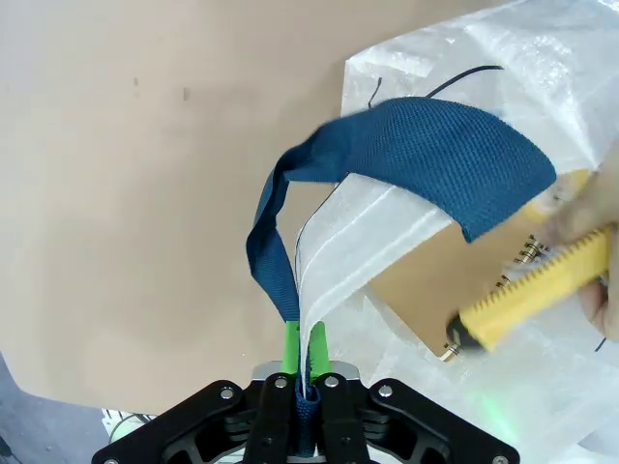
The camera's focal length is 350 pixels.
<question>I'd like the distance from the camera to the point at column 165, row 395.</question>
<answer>41.7 cm</answer>
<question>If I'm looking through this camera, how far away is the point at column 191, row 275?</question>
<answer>37.3 cm</answer>
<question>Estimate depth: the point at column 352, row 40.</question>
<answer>31.6 cm</answer>
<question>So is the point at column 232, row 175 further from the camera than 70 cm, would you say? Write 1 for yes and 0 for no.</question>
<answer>0</answer>
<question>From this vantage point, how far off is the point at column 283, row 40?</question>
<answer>31.0 cm</answer>
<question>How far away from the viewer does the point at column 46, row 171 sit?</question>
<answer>31.0 cm</answer>
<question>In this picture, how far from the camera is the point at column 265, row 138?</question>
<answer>34.0 cm</answer>
